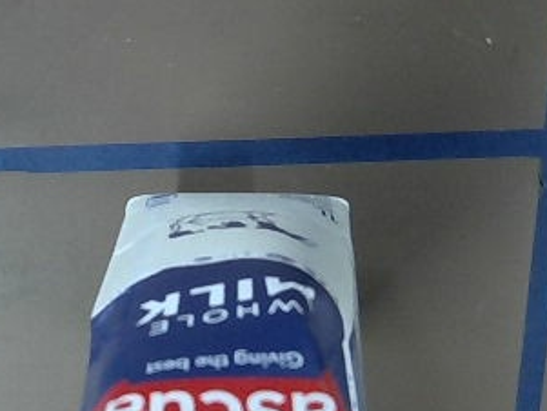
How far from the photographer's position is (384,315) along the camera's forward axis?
1.113 ft

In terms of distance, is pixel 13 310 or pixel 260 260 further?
pixel 13 310

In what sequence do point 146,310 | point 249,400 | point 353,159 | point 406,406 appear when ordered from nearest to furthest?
point 249,400
point 146,310
point 353,159
point 406,406

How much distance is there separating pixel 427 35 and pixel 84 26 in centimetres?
12.2

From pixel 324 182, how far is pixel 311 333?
17.6 cm

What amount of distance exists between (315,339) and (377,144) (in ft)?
0.594

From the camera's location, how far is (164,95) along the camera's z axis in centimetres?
31.2

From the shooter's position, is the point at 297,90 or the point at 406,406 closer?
the point at 297,90

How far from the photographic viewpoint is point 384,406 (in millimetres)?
349

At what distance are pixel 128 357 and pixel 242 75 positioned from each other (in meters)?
0.179

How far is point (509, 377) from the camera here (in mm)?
350

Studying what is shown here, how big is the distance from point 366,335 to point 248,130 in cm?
9.5

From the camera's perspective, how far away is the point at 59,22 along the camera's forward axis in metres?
0.303

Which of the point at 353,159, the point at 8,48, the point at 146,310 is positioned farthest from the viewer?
the point at 353,159

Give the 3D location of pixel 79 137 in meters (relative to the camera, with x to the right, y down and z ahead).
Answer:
(-0.072, -0.026, 0.313)

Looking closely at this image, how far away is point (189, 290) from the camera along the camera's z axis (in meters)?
0.169

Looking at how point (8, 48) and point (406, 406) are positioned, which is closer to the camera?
point (8, 48)

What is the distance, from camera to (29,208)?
1.043ft

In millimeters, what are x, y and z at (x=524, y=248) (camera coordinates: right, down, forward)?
(94, 17, 337)

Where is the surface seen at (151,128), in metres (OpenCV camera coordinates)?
(-0.045, -0.029, 0.315)

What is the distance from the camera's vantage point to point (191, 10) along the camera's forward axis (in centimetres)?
30.6

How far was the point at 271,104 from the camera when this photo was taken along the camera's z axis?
317 mm
